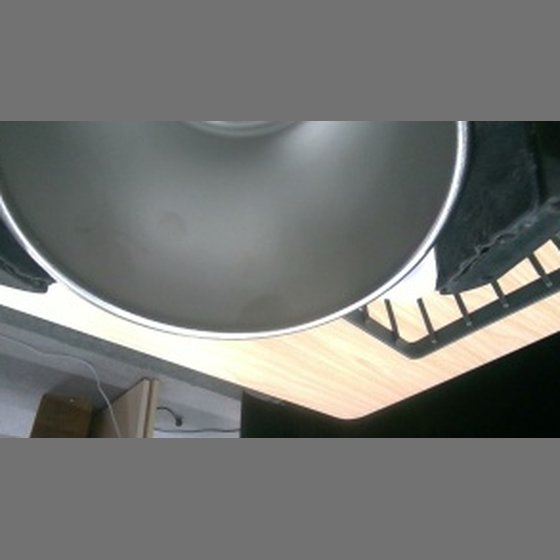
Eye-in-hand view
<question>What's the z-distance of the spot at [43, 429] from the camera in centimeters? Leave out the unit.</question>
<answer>169.7</answer>
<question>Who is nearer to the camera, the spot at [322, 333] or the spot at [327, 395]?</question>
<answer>spot at [322, 333]</answer>
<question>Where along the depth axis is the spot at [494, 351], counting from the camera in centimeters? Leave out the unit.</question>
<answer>43.3</answer>
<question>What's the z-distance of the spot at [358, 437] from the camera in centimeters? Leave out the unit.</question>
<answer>130.2</answer>
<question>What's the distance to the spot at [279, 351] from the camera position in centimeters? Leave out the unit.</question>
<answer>41.2</answer>
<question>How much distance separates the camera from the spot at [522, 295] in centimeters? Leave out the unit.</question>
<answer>19.4</answer>
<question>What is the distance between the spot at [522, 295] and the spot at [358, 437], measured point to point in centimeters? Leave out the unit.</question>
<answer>122.3</answer>
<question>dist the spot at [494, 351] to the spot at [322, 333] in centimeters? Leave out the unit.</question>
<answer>19.3</answer>
